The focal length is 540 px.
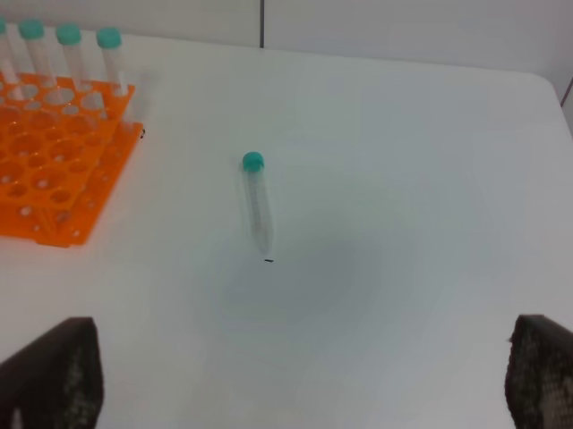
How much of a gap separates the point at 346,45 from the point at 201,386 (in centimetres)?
47.7

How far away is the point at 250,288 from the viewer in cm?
45.0

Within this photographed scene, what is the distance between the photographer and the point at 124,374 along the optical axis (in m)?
0.398

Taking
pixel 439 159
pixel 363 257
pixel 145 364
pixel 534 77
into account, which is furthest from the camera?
pixel 534 77

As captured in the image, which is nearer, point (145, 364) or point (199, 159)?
point (145, 364)

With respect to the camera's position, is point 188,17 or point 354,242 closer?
point 354,242

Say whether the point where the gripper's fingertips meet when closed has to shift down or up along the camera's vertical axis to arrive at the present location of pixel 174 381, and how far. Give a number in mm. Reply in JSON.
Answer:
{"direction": "down", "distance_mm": 88}

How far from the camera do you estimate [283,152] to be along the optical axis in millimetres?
570

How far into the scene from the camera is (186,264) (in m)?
0.467

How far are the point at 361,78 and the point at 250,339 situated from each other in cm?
38.2

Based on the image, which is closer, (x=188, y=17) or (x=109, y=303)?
(x=109, y=303)

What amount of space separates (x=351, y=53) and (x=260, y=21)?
122 millimetres

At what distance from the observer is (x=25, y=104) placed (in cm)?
51.6

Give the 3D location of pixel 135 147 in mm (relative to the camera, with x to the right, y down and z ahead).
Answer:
(-158, -75, 575)

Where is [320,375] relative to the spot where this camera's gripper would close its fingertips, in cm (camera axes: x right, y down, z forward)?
(2.2, 8.5, 27.8)

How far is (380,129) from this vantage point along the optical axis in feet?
1.957

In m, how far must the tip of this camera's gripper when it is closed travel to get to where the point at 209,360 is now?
0.302

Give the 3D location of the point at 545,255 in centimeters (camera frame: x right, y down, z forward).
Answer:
(22.7, 3.3, 47.4)

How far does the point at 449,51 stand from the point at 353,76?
0.125 m

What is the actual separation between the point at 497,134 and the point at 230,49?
350mm

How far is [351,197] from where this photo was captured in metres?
0.524

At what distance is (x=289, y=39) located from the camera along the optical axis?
70.0 centimetres

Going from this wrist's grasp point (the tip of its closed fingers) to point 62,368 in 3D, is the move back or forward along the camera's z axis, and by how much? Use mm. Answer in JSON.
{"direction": "back", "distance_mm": 21}

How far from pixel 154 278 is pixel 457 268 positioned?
258 millimetres

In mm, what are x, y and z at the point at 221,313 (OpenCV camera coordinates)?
(-50, 77, 434)

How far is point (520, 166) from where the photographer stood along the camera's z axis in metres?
0.552

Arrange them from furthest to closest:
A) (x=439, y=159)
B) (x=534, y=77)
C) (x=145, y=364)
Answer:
(x=534, y=77)
(x=439, y=159)
(x=145, y=364)
